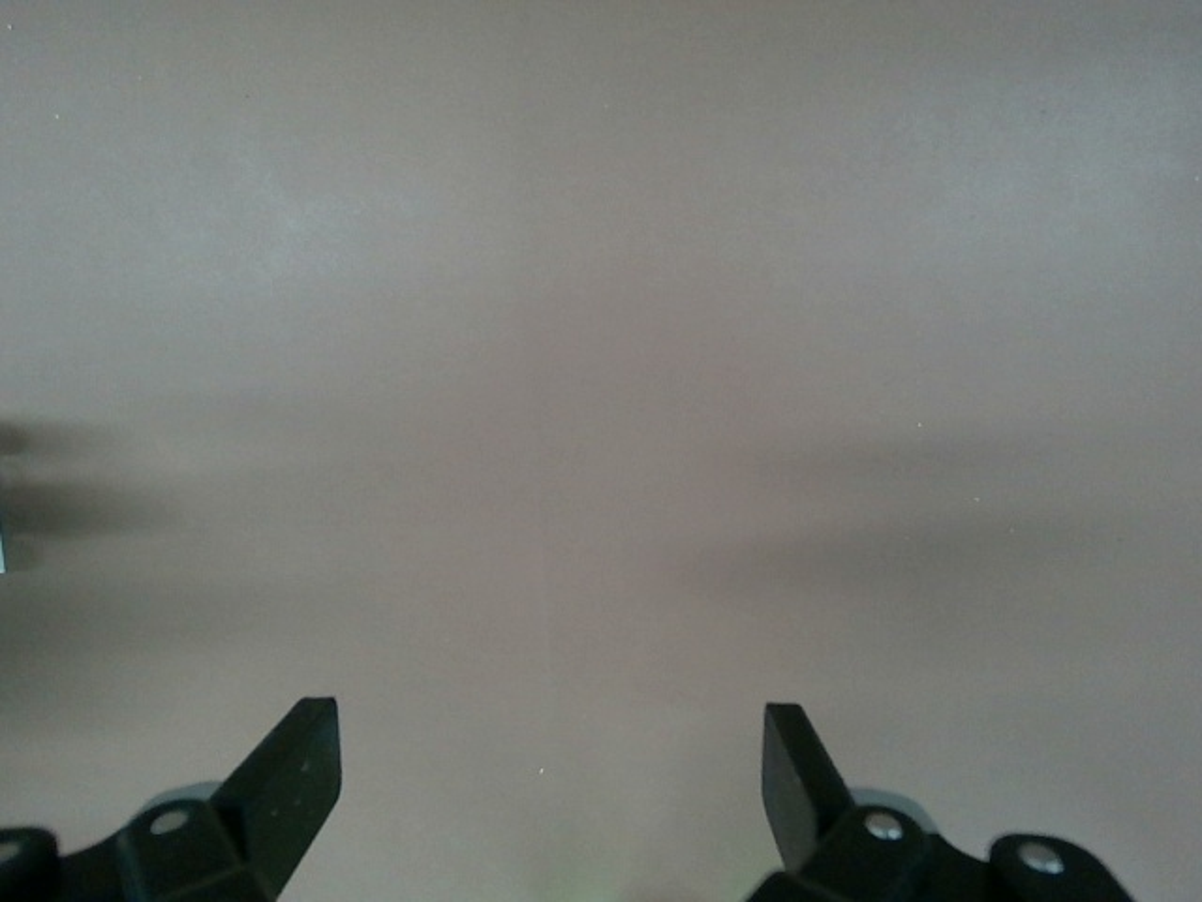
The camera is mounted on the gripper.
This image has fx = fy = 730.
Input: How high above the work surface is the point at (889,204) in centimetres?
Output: It's 0.0 centimetres up.
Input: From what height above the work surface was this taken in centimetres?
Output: It's 55.5 centimetres up.
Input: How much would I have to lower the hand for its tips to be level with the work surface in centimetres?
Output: The tips are 40.6 centimetres up.
